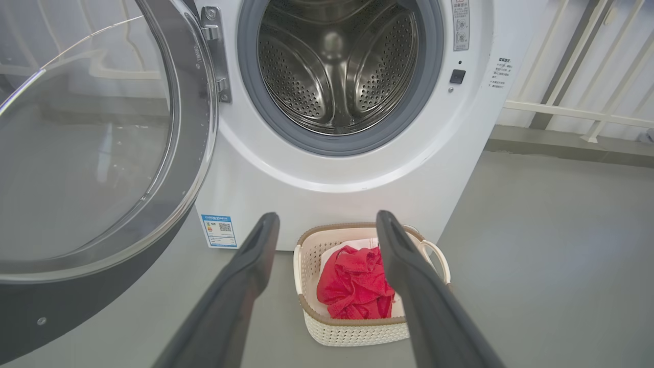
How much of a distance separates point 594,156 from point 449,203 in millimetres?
1416

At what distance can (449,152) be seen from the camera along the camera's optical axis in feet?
1.57

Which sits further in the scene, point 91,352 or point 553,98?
point 553,98

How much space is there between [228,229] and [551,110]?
1.58 meters

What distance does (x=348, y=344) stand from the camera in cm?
47.3

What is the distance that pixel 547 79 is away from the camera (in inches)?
45.83

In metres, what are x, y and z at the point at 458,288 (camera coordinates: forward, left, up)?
(0.608, -0.326, -0.234)

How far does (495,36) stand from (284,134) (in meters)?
0.37

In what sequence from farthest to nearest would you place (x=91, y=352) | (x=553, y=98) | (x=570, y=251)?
(x=553, y=98), (x=570, y=251), (x=91, y=352)

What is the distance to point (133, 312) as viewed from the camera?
18.37 inches

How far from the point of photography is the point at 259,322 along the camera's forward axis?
488 millimetres

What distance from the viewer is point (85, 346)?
0.41 meters

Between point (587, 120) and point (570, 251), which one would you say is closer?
point (570, 251)

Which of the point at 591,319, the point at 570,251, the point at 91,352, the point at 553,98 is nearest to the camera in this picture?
the point at 91,352

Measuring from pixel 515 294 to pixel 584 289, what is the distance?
244 millimetres

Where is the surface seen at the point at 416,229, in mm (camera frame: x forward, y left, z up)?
(579, -208, -82)

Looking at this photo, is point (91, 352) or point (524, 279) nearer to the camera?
point (91, 352)

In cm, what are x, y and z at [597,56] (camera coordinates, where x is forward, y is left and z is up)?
(107.0, -126.3, 64.4)

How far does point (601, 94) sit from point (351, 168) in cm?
152.4

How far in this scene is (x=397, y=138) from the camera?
486mm

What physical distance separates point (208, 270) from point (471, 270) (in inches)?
26.42

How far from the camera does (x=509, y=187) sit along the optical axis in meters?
1.02

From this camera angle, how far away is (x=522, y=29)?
346 millimetres
